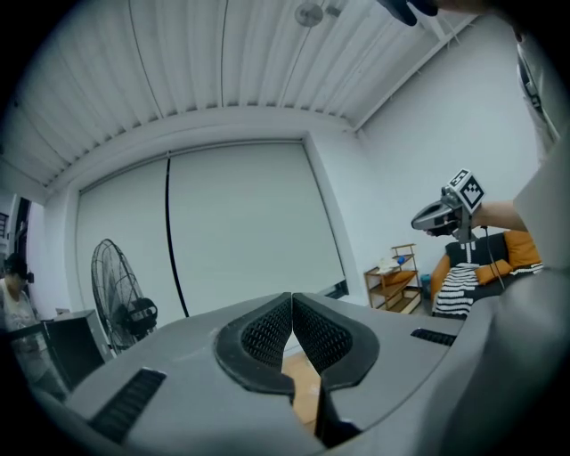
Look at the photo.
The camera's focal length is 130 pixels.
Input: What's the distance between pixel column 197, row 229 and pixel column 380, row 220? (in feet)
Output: 7.2
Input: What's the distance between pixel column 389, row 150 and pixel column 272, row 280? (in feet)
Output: 7.7
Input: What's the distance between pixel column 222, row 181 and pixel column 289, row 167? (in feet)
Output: 2.7
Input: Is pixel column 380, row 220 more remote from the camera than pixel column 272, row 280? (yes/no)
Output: Yes
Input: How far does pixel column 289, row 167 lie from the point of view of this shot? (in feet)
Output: 5.2
